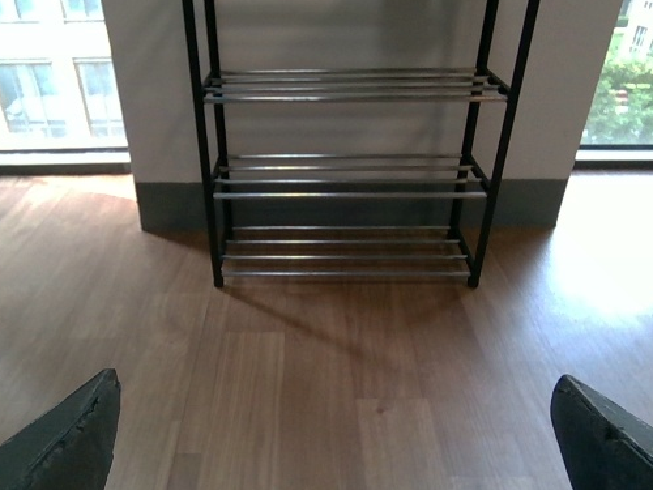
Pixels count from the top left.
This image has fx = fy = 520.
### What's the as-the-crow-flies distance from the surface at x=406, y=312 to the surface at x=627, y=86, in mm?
~1038 millimetres

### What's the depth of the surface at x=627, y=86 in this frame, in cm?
The camera is 149.1 centimetres from the surface at x=627, y=86.

